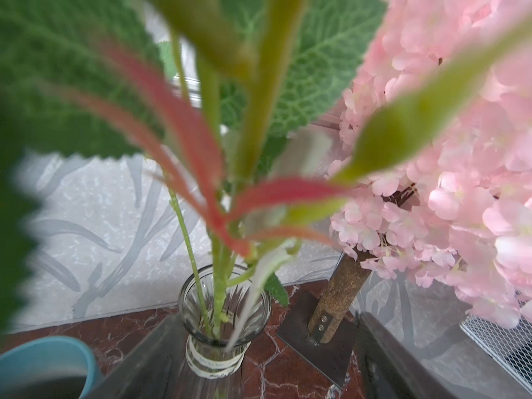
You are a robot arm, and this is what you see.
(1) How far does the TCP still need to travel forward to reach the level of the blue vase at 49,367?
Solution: The blue vase at 49,367 is 1.4in ahead.
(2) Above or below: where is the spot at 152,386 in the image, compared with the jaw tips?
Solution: The spot at 152,386 appears below the jaw tips in the image.
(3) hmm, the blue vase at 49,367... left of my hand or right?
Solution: I'd say left.
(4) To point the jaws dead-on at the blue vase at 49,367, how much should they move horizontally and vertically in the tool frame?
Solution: Move 6.6in left and 3.9in down.
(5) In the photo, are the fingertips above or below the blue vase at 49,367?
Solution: In the photo, the fingertips are above the blue vase at 49,367.
